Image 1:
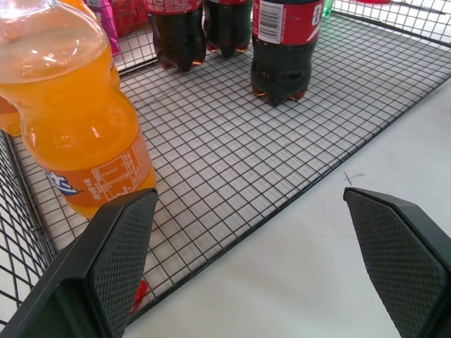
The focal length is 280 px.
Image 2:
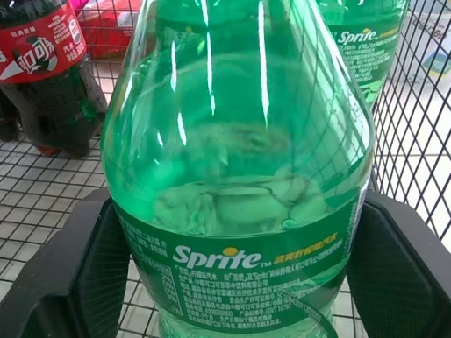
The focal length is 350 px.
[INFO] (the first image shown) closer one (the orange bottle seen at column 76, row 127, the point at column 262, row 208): The orange bottle seen at column 76, row 127.
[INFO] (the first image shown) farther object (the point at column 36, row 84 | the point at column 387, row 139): The point at column 387, row 139.
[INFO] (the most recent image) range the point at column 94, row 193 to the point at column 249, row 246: 4.1 centimetres.
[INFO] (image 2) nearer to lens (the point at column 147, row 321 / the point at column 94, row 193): The point at column 94, row 193.
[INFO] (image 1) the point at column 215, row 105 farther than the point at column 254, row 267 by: 11.3 centimetres.
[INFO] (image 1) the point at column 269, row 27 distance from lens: 23.0 centimetres.
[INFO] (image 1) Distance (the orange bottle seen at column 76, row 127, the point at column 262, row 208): 13.3 centimetres.
